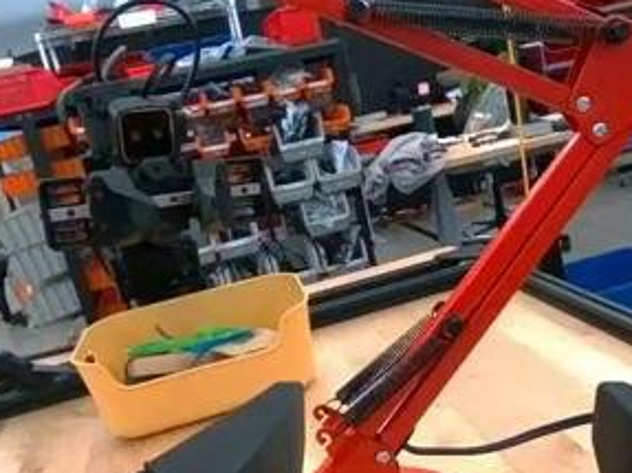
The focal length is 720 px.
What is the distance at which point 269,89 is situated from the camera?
230.9 cm

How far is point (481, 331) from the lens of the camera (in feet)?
0.98

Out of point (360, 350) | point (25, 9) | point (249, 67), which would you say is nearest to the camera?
point (360, 350)

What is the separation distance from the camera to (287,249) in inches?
95.63

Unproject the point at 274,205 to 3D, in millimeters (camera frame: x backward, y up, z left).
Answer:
(-2363, 97, 130)

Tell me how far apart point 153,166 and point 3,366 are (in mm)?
275

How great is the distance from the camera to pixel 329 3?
0.954 ft

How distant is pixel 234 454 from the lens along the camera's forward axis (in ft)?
0.26

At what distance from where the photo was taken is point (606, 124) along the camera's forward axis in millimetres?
258

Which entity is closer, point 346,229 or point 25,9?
point 346,229

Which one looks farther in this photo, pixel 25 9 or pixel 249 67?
pixel 25 9

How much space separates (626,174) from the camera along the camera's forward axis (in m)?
4.51

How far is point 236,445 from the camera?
0.268ft

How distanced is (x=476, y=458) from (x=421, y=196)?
2582 mm

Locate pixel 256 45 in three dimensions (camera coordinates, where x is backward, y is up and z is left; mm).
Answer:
(-2365, 609, 184)

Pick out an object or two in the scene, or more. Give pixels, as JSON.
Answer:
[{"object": "rubber bands", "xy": [188, 346]}]

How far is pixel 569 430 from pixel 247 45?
2.10 meters

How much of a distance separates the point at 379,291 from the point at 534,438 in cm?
35.1
